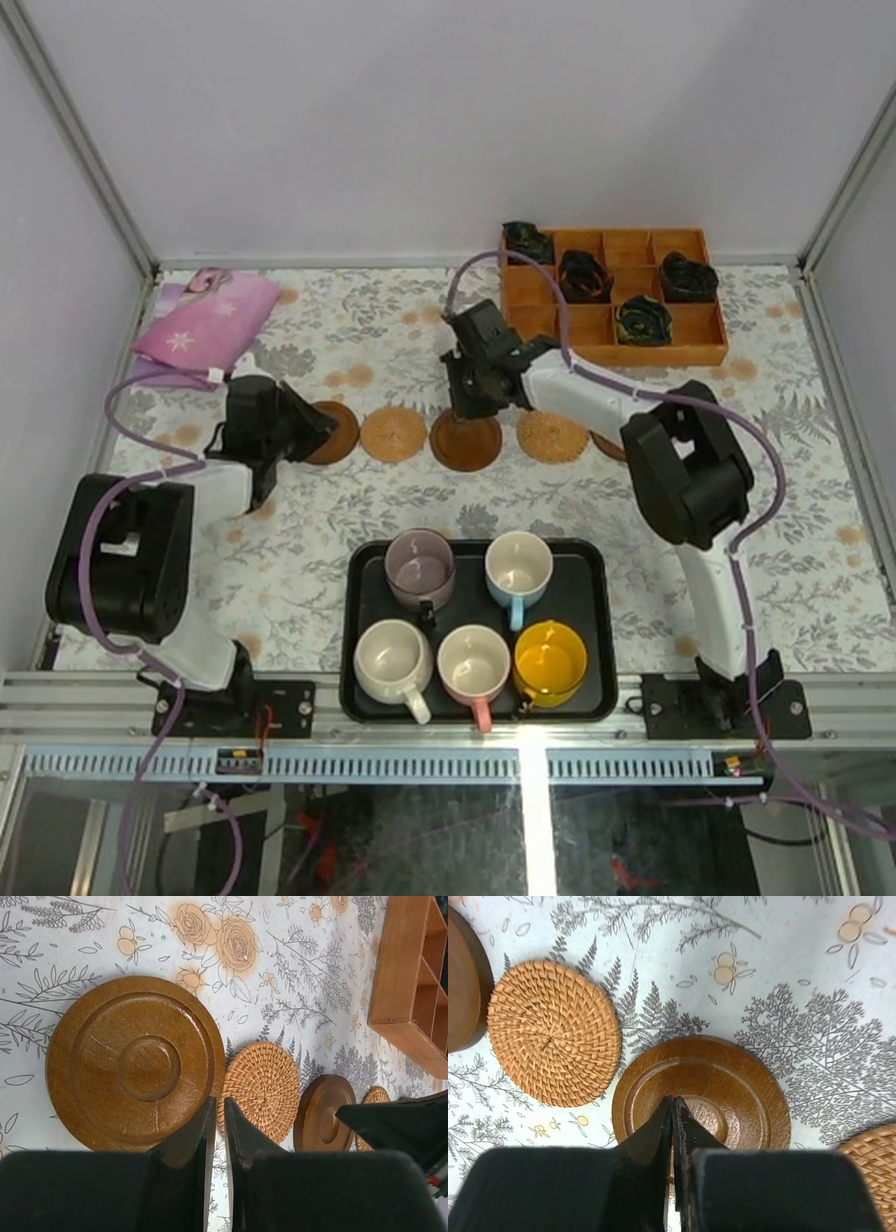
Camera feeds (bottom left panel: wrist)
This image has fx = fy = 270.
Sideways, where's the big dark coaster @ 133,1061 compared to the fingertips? left by 5.0 centimeters
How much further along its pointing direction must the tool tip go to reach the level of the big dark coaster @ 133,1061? 2.4 centimeters
